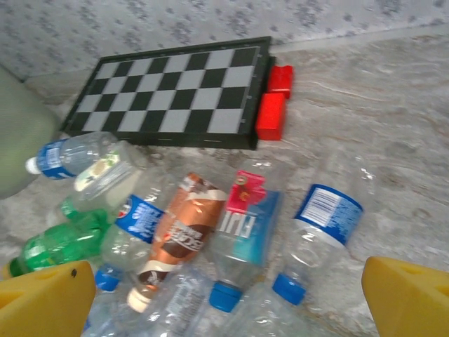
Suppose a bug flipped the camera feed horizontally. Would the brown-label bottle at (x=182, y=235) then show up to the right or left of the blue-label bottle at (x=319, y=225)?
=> right
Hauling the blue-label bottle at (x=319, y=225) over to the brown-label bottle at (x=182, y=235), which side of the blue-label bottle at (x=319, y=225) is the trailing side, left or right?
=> right
